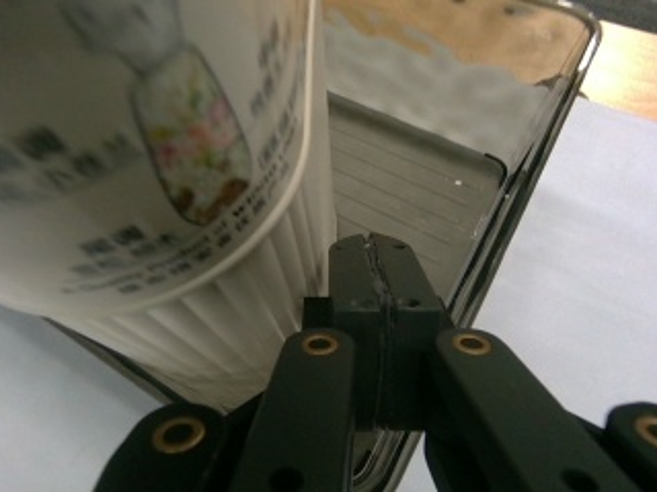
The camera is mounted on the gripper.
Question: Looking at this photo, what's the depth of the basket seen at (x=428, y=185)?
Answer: Roughly 0.196 m from the viewpoint.

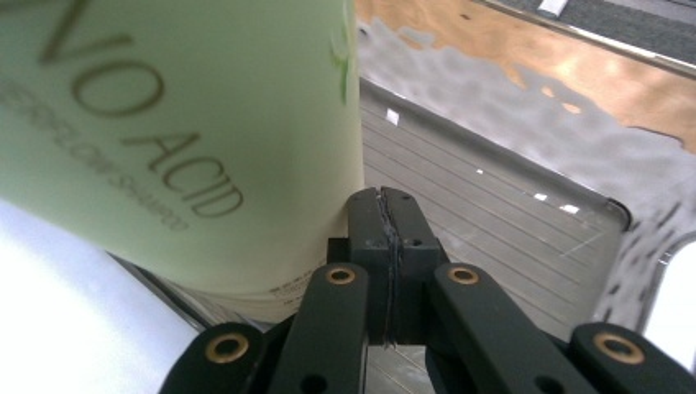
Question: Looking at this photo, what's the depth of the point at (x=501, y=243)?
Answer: Roughly 0.172 m from the viewpoint.

